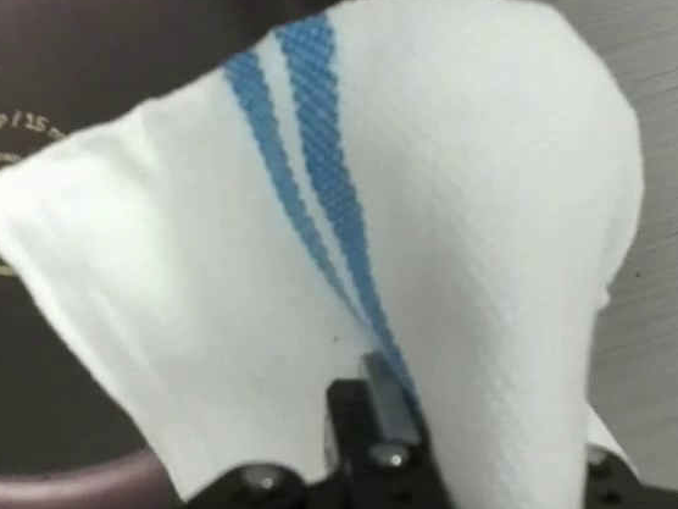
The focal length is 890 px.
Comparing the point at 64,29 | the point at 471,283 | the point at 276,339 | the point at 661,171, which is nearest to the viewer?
the point at 471,283

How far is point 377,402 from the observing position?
0.151 meters

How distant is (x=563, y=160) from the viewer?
0.444 ft

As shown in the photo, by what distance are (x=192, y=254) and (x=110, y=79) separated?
0.181 m

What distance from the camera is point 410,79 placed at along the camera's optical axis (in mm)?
139

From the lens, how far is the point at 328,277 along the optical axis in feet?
0.517

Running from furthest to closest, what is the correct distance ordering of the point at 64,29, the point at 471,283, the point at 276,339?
the point at 64,29 → the point at 276,339 → the point at 471,283

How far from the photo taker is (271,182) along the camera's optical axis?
0.518 feet

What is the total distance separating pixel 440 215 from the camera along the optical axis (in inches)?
5.24

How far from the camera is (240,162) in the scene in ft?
0.528

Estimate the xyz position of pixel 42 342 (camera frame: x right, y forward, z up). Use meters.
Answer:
(-0.117, 0.343, -0.034)

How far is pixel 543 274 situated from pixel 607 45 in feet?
0.827

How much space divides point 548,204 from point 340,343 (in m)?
0.050

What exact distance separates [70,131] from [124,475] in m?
0.138

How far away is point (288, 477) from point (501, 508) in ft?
0.095

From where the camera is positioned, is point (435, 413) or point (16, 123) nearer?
point (435, 413)

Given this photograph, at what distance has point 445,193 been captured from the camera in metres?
0.133

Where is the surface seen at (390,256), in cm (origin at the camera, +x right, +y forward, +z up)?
(0.8, 14.1, 0.0)

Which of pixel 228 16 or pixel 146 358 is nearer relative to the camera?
pixel 146 358

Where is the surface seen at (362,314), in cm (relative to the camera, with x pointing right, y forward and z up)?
(0.4, 15.2, -1.0)

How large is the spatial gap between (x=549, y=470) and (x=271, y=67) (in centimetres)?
7.7

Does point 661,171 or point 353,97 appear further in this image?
point 661,171

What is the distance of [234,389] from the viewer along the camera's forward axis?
17.9 centimetres
